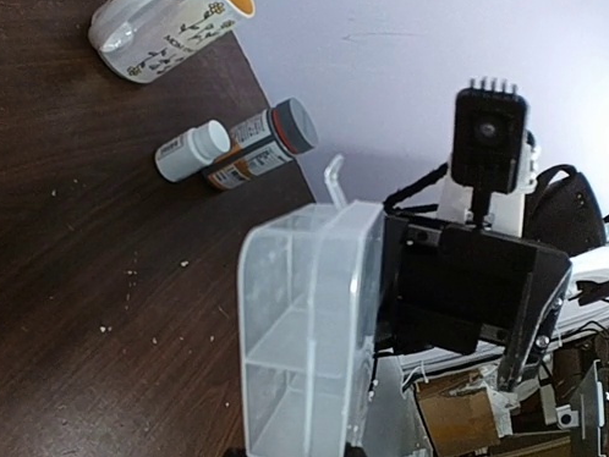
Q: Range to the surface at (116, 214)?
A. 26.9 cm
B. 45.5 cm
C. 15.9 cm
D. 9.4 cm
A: A. 26.9 cm
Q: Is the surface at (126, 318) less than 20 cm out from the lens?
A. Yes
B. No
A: B. No
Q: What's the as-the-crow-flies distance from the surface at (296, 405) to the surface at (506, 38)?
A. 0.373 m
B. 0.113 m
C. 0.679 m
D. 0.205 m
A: C. 0.679 m
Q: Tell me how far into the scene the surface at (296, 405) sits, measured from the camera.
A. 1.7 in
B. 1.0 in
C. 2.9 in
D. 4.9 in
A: C. 2.9 in
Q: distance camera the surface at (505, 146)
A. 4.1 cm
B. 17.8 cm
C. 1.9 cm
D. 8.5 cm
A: B. 17.8 cm
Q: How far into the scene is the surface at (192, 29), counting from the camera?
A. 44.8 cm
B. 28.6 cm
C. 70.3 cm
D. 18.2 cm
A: B. 28.6 cm
